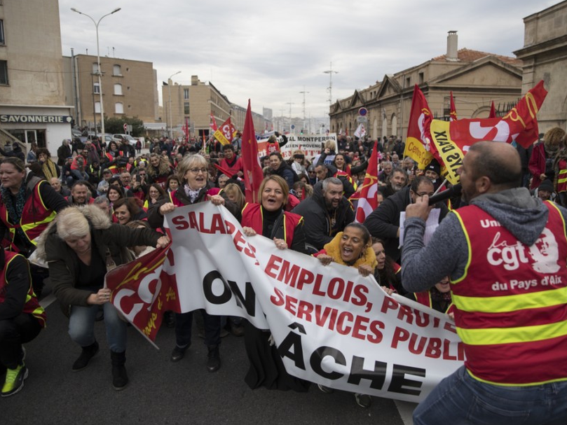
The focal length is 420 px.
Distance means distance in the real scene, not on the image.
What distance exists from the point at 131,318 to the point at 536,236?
10.1 feet

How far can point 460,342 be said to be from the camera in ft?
10.5

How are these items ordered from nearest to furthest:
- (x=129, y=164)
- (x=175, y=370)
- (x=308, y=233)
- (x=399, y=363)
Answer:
(x=399, y=363) → (x=175, y=370) → (x=308, y=233) → (x=129, y=164)

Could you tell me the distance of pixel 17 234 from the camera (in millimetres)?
5354

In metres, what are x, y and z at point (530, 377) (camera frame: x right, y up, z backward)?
(1.05, -0.70, -1.78)

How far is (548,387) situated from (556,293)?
1.32 ft

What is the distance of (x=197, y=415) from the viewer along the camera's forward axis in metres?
3.28

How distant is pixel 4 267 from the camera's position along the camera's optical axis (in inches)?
150

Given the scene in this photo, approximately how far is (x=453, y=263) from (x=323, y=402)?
2.09 m

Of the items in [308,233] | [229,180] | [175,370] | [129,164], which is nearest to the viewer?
[175,370]

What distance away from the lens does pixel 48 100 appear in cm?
3492

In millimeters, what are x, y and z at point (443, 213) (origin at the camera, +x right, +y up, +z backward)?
(1730, -15, -4546)

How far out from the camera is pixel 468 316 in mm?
1893

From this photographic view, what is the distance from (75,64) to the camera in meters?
69.9

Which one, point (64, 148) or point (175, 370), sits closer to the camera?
point (175, 370)

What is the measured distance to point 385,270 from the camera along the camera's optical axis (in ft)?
13.6

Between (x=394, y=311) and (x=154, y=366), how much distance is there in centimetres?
233

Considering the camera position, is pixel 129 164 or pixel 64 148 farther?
pixel 64 148

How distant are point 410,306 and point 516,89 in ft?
123

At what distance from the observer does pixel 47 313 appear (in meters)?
5.30

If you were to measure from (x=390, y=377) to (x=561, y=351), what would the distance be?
1501mm

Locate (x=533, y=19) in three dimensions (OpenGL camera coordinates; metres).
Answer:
(11.02, 8.54, -18.41)

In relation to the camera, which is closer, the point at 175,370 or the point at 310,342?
the point at 310,342
